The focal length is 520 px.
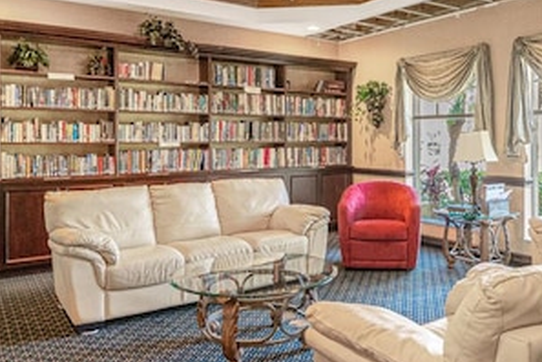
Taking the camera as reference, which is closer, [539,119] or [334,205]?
[539,119]

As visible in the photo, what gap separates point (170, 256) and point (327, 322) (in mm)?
2261

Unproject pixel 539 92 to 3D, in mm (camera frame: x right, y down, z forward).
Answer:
(2785, -911, 4919)

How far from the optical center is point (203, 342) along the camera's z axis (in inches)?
141

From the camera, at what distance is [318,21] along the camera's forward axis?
6.05 metres

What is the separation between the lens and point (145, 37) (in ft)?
19.4

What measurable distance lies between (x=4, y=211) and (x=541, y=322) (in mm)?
5140

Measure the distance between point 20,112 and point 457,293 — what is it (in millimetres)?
5120

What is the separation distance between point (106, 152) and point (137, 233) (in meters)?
2.01

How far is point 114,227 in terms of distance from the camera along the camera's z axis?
431 cm

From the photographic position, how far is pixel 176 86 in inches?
253

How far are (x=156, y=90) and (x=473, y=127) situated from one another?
3.72 m

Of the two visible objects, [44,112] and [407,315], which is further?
[44,112]

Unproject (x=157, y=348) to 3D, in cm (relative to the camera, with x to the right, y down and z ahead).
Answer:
(-67, 103, 354)

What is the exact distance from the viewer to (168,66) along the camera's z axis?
252 inches

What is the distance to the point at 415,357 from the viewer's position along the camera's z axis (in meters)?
1.60

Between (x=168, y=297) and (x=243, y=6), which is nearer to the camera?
(x=168, y=297)

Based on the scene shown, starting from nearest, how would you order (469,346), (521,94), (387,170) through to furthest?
(469,346) < (521,94) < (387,170)

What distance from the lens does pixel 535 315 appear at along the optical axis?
139 centimetres

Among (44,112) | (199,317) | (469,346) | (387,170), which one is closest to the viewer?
(469,346)

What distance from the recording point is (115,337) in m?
3.76

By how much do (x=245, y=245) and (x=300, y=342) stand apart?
107cm

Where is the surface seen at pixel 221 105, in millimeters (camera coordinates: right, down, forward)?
(-566, -955, 6543)
